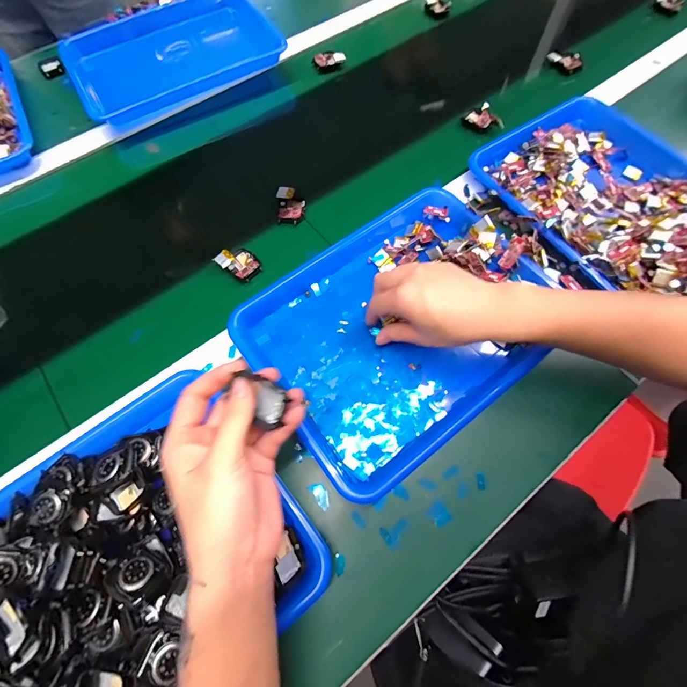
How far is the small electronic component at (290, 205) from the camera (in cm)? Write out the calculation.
Edge pixels: (291, 187), (292, 224)
Physical size ≈ 5.1 cm
Size in pixels = √((292 - 291)² + (224 - 187)²) = 37 px
Focal length ≈ 350 px
Depth = focal length × physical size / size in pixels = 350 × 5.1 / 37 = 48.2 cm
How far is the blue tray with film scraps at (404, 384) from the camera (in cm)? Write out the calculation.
Edge pixels: (247, 363), (470, 210)
Physical size ≈ 30.6 cm
Size in pixels = √((470 - 247)² + (363 - 210)²) = 270 px
Depth = focal length × physical size / size in pixels = 350 × 30.6 / 270 = 39.7 cm
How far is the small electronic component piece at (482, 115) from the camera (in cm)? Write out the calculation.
Edge pixels: (461, 123), (490, 105)
Physical size ≈ 5.3 cm
Size in pixels = √((490 - 461)² + (123 - 105)²) = 34 px
Depth = focal length × physical size / size in pixels = 350 × 5.3 / 34 = 54.6 cm
